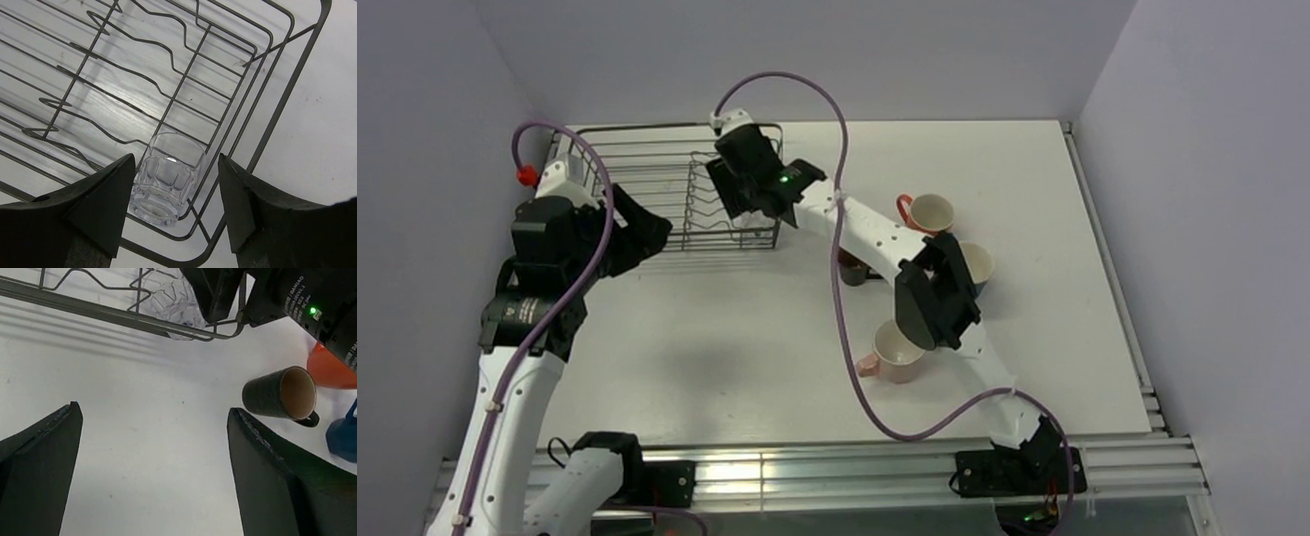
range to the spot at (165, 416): 18 inches
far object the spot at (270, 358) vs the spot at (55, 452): the spot at (270, 358)
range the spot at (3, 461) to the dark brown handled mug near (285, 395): 18 inches
